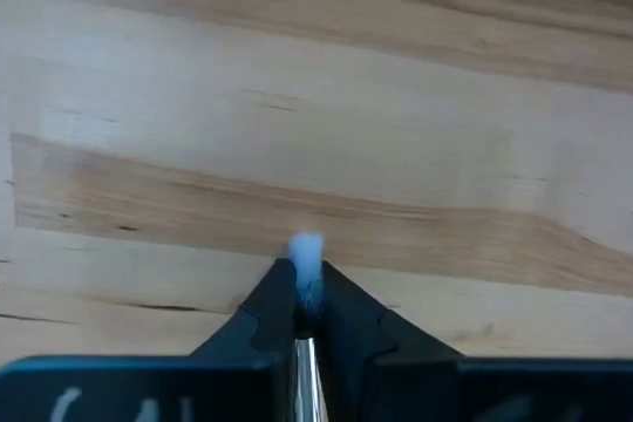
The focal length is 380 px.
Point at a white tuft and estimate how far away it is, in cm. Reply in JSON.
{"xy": [307, 242], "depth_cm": 9.9}
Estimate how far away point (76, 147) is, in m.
0.088
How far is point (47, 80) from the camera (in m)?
0.083
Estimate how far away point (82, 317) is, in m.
0.103
